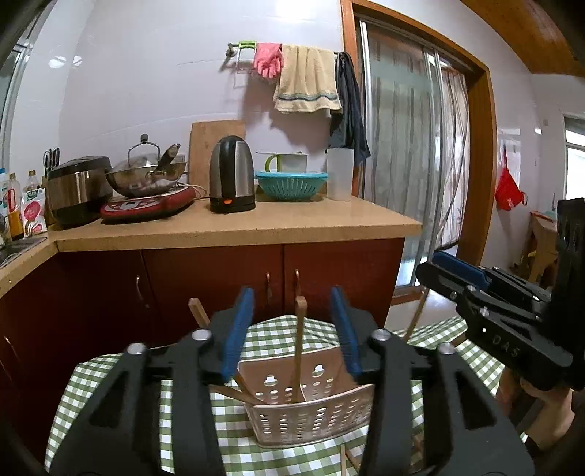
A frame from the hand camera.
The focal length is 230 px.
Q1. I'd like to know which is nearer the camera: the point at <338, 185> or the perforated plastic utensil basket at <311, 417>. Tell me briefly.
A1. The perforated plastic utensil basket at <311, 417> is the nearer one.

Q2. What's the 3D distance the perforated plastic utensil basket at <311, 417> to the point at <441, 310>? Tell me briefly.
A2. approx 169.3 cm

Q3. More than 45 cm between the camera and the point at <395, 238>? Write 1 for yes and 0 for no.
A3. 1

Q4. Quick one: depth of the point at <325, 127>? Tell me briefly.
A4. Depth: 101.5 cm.

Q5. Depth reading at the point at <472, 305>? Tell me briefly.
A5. It's about 9.7 cm away.

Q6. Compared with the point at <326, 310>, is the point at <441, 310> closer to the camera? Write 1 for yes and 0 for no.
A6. 0

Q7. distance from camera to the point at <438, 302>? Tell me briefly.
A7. Its depth is about 147.9 cm.

